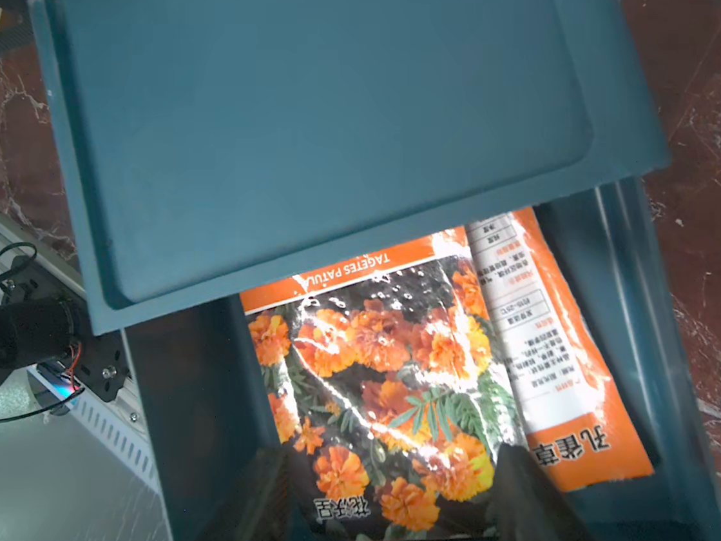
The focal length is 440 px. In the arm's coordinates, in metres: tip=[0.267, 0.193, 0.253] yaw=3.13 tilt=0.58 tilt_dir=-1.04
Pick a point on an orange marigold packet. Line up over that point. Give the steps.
Orange marigold packet: pixel (385, 393)
Going straight down, the gripper lands at: (458, 359)
Gap right in the picture ≈ -0.031 m
Gap up in the picture ≈ -0.017 m
Picture right, in the arm's axes = (cos(yaw), sin(yaw)) = (cos(3.13), sin(3.13)) = (-1.000, 0.012)
Picture up, in the arm's axes = (-sin(yaw), cos(yaw)) = (-0.012, -1.000)
Move = gap right × picture right + gap up × picture up = -0.031 × (-1.000, 0.012) + (-0.017) × (-0.012, -1.000) = (0.031, 0.017) m
Target = tip + move = (0.267, 0.193) + (0.031, 0.017) = (0.298, 0.210) m
Distance to move = √(0.031² + 0.017²) = 0.035 m
Lined up before moving (within 0.02 m)? 0.035 ≥ 0.02, so no
